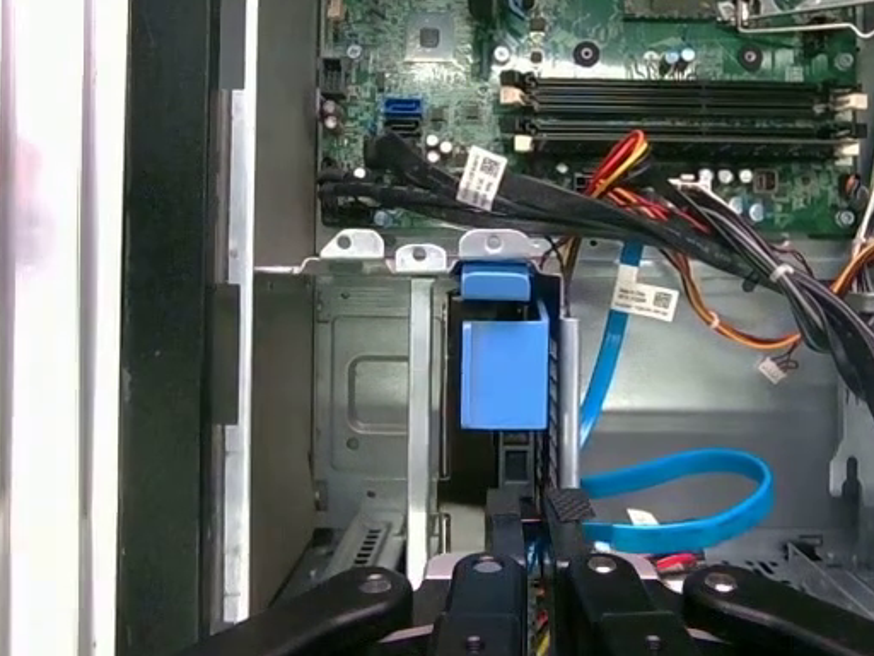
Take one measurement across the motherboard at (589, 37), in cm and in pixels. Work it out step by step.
Physical span ≈ 24.2 cm
Edges: (325, 35), (858, 40)
Apparent span = √((858 − 325)² + (40 − 35)²) = 533 px
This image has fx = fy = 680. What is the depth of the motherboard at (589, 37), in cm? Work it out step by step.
Distance from the camera = focal length × physical span ÷ apparent span = 680 × 24.2 ÷ 533 = 30.9 cm
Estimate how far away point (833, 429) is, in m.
0.321
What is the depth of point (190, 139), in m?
0.148
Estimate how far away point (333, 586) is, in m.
0.105
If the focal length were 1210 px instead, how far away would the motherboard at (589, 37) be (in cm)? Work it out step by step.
Distance from the camera = focal length × physical span ÷ apparent span = 1210 × 24.2 ÷ 533 = 54.9 cm
